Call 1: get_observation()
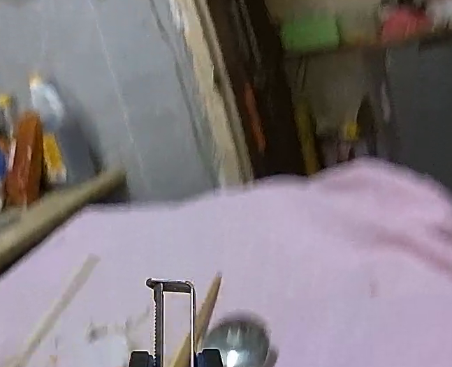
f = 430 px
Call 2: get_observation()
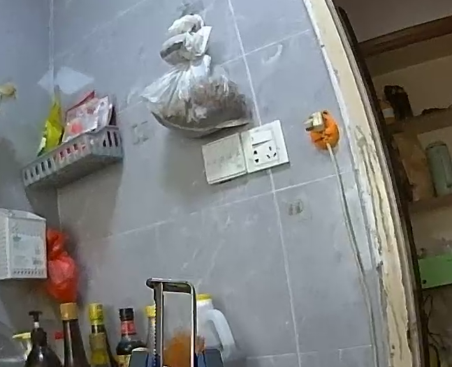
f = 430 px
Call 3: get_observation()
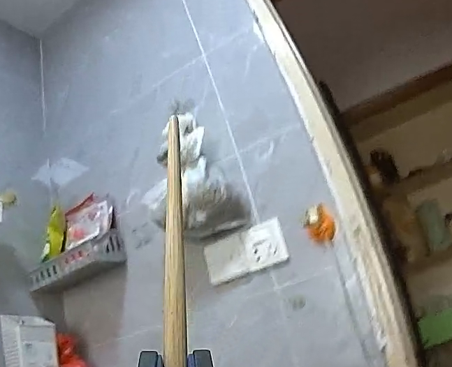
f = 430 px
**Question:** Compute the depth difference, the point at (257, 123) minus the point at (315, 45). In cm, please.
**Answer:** -105.9 centimetres.

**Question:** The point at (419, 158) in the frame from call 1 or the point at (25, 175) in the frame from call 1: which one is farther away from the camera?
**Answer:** The point at (419, 158) in the frame from call 1.

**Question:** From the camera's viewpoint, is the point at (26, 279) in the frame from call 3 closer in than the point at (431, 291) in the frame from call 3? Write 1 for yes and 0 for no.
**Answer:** 1

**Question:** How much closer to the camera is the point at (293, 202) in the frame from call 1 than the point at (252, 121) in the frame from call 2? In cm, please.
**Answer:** 40.9 centimetres.

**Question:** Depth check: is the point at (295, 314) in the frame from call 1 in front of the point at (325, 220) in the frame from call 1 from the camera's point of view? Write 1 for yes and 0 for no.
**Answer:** 1

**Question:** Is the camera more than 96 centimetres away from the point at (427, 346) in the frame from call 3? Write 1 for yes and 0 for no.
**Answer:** 1

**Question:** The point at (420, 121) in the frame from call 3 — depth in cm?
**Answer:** 209.5 centimetres.

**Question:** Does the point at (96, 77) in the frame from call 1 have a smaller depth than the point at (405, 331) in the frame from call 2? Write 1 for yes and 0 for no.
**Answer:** 0

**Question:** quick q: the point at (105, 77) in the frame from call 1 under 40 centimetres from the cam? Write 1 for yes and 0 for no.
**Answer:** 0

